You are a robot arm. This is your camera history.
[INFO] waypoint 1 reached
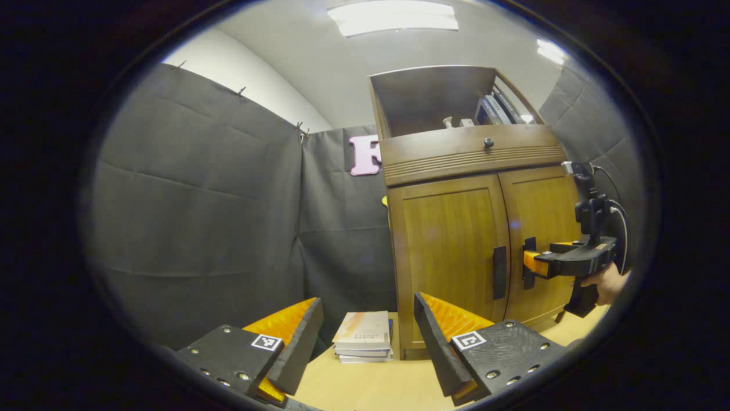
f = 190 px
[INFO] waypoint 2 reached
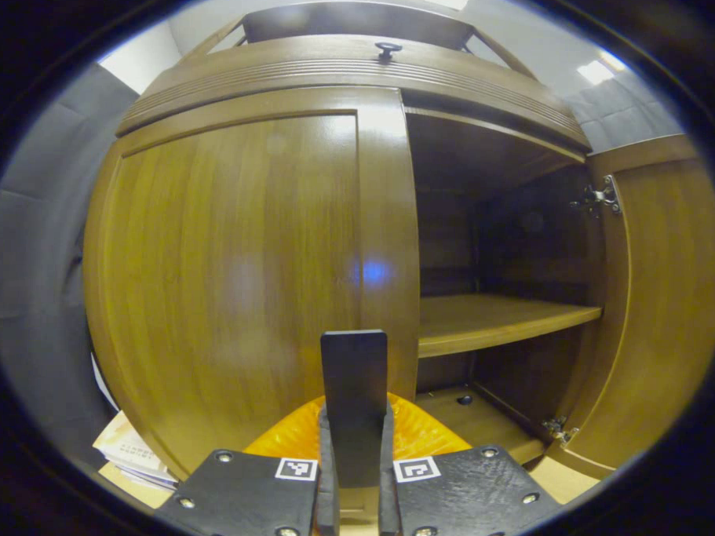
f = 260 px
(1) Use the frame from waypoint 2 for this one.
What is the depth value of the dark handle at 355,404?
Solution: Approx. 11.7 cm
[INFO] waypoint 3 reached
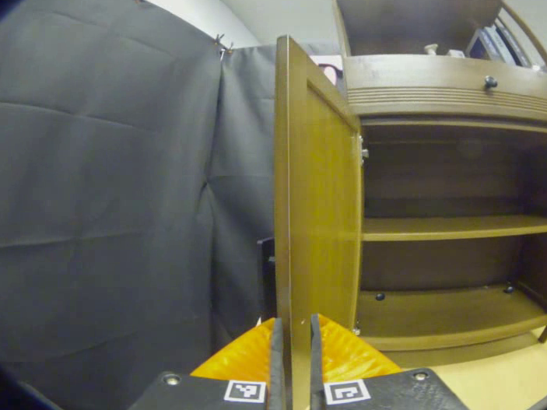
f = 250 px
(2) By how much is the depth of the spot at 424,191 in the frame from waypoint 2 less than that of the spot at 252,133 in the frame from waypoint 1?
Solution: 37.4 cm
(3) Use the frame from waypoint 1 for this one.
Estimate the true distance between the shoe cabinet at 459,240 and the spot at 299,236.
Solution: Approx. 93.2 cm
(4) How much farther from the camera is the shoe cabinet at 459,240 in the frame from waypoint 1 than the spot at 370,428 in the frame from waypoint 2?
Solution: 28.8 cm
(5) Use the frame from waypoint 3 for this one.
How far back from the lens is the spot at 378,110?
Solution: Approx. 40.1 cm
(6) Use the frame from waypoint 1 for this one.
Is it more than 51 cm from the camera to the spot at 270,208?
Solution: Yes
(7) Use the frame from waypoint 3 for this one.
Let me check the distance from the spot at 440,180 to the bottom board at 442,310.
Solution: Approx. 46.3 cm
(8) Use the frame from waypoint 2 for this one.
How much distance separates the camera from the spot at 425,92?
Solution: Approx. 18.2 cm
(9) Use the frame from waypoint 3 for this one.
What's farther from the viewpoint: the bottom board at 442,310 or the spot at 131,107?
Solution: The spot at 131,107
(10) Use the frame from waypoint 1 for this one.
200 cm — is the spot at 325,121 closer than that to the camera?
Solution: No
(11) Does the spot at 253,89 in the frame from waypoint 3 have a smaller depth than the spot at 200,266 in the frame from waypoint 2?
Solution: No
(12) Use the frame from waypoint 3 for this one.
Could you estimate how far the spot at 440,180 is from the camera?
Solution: Approx. 65.5 cm
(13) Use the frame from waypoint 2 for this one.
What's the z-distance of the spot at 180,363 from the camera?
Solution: Approx. 15.7 cm
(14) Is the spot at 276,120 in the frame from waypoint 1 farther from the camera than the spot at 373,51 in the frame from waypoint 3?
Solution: Yes
